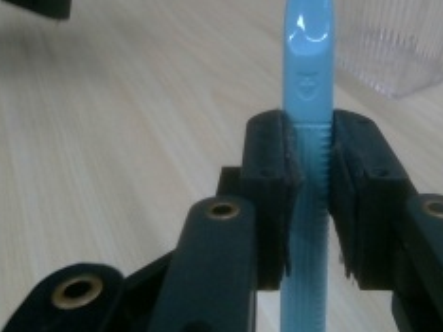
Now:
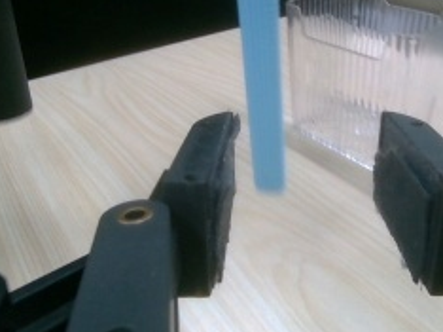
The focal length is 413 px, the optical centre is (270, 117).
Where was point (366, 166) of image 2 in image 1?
[376, 86]
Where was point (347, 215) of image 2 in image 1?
hidden
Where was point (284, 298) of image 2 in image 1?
hidden
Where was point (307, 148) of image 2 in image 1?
hidden
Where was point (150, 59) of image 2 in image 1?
out of view
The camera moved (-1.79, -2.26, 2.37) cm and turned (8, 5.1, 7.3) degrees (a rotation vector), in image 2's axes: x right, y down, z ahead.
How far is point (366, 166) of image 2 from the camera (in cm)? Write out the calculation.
Match in image 1: (376, 86)
Lens distortion: small
With the camera's turn undone = (376, 86) rotated by (-8, -5.1, -7.3) degrees = (336, 133)
Disparity in y = 133 - 166 = -33 px
Pixels from centre = 133 - 117 = 16 px
Depth = (focal length * move down - pixels from centre * move ahead) / disparity = (413 * (-2.26) - 16 * 2.37) / (-33) = (-933.38 - 37.92) / (-33) = -971.3 / (-33) = 29.4 cm
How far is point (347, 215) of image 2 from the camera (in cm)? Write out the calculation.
Match in image 1: hidden, so can't triangulate
Depth: about 26.1 cm
